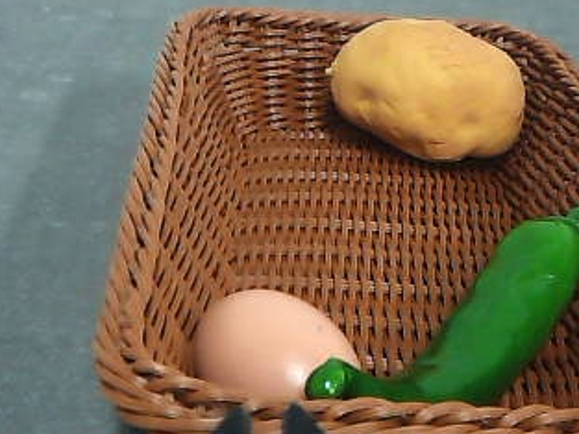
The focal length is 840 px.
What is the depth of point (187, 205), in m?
0.305
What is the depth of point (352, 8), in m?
0.651
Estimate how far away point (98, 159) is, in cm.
42.2
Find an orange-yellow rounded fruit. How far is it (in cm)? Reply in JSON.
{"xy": [424, 85], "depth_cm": 37.7}
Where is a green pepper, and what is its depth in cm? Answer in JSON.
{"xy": [494, 335], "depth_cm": 26.8}
